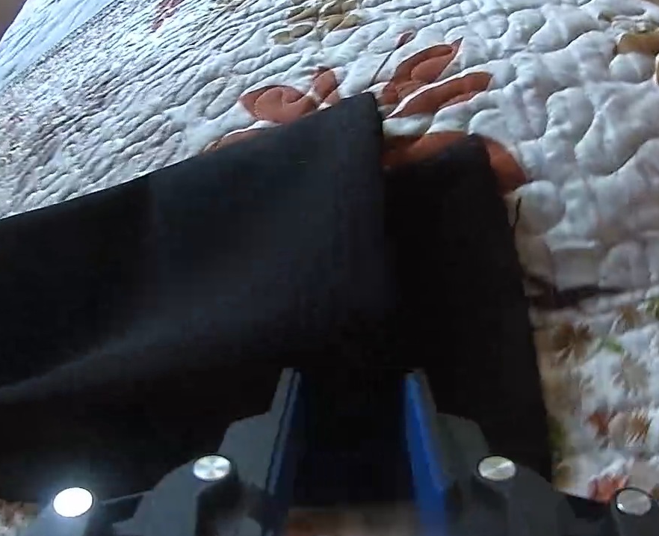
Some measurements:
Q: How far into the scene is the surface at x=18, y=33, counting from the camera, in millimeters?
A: Approx. 924 mm
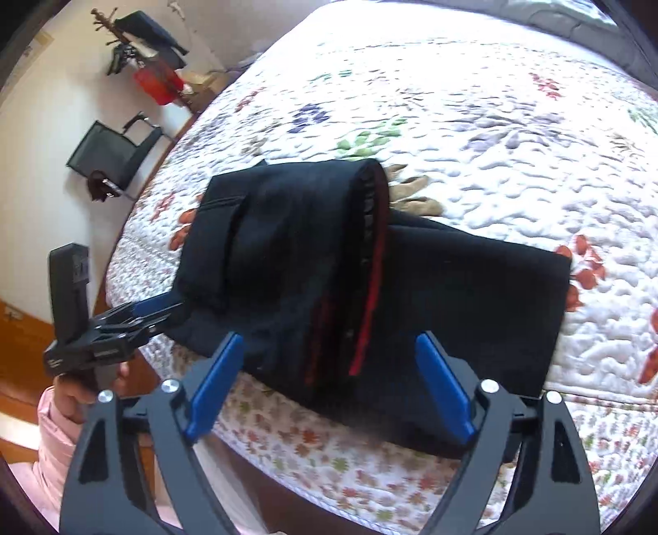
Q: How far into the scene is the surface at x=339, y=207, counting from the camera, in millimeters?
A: Approx. 147 mm
